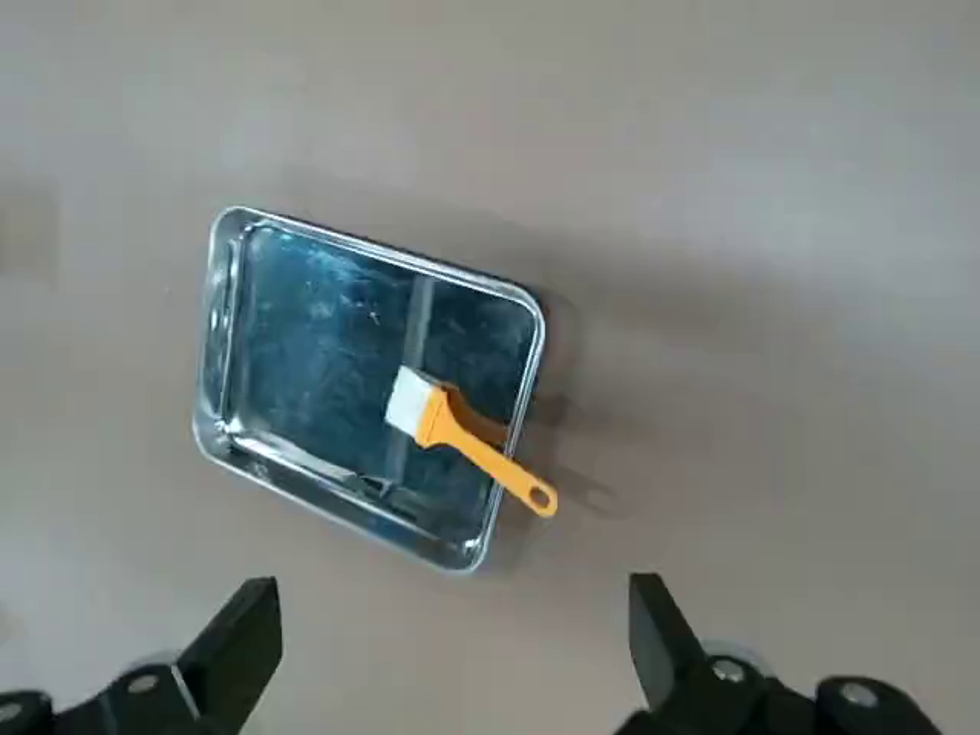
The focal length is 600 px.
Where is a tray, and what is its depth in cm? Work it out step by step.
Location: (317, 313)
Edge pixels: (315, 510), (390, 246)
Size in pixels = sqrt((390 - 315)^2 + (510 - 246)^2) = 274 px
Real size: about 20.5 cm
Depth = focal length * real size / size in pixels = 600 * 20.5 / 274 = 44.9 cm
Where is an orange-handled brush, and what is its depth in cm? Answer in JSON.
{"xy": [420, 412], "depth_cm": 40.9}
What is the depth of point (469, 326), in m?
0.394
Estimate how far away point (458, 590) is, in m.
0.436
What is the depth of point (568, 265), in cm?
36.4
